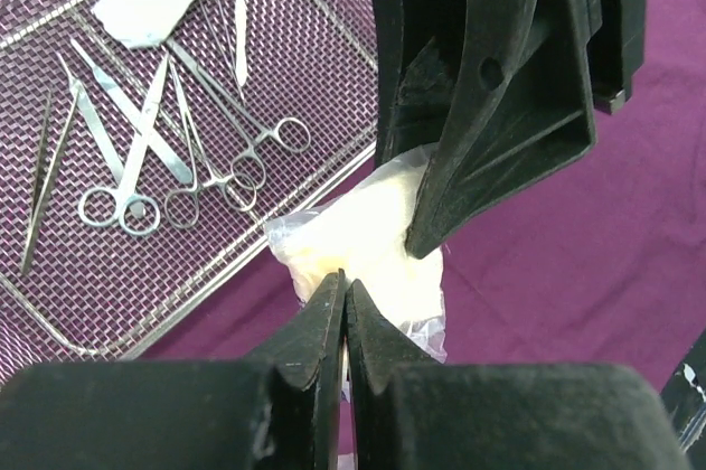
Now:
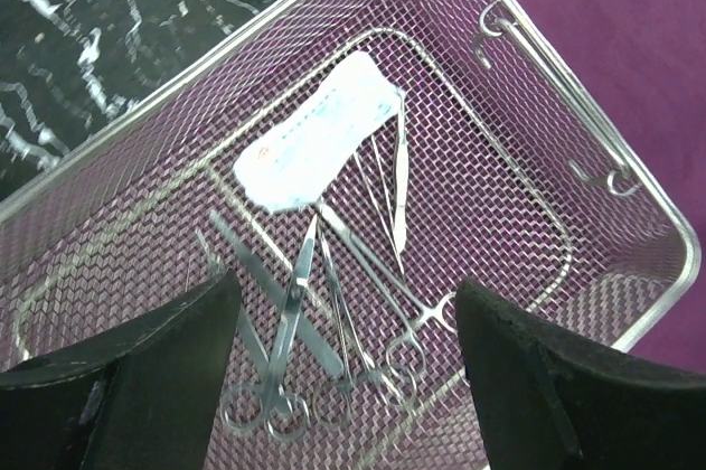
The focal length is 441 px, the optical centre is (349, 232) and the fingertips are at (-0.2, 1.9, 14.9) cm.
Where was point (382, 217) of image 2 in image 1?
[226, 57]
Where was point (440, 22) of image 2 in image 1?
out of view
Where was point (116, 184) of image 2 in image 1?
out of view
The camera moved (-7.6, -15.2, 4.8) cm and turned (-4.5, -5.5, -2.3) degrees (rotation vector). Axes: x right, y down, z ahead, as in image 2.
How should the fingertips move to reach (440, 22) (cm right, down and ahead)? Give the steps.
In image 1: out of view, so can't triangulate
Estimated depth ≈ 27.3 cm
Right of the camera = (x - centre x) × depth / focal length = (440 - 349) × 27.3 / 441 = 5.6 cm
Down from the camera = (y - centre y) × depth / focal length = (22 - 232) × 27.3 / 441 = -13.0 cm
Offset = (right, down, depth) - fingertips = (5.6, -13.0, 27.3) - (-0.2, 1.9, 14.9) = (5.8, -14.9, 12.4) cm
If I closed now, would that point be between the fingertips? no
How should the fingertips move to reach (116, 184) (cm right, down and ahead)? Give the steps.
In image 1: out of view, so can't triangulate
Estimated depth ≈ 24.8 cm
Right of the camera ≈ -13.3 cm
Down from the camera ≈ -2.7 cm
Offset = (right, down, depth) - fingertips = (-13.3, -2.7, 24.8) - (-0.2, 1.9, 14.9) = (-13.1, -4.6, 9.9) cm
If I closed now, would that point be between the fingertips? no
